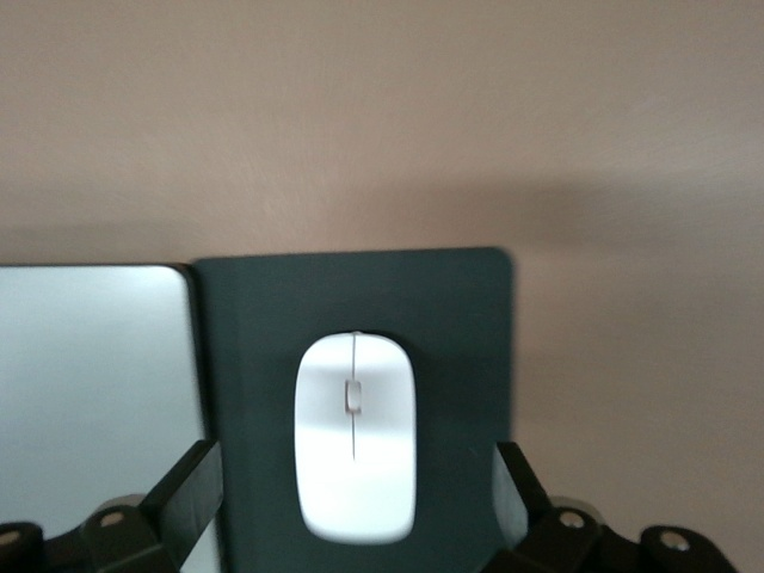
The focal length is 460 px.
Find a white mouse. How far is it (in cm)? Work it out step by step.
Location: (353, 393)
Edge pixels: (295, 438), (414, 438)
Span in the image = 414 - 295 = 119 px
Real span: about 5.7 cm
Depth = focal length * real span / span in the image = 460 * 5.7 / 119 = 22.0 cm
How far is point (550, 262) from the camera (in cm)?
21.1
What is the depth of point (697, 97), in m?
0.194
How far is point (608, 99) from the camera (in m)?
0.196
